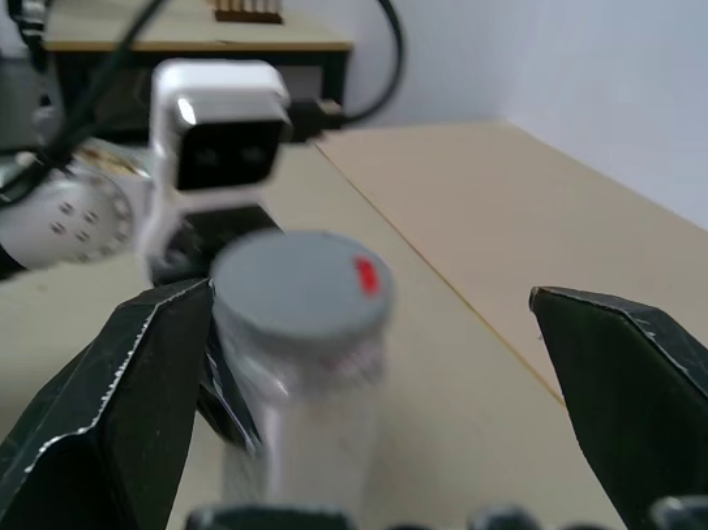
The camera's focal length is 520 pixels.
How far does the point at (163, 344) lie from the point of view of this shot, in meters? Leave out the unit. 0.074
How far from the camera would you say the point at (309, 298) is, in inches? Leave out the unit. 5.4
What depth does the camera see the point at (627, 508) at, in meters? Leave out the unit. 0.077
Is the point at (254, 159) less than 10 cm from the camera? No
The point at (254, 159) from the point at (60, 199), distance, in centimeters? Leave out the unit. 11.9
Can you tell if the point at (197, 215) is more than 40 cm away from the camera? No
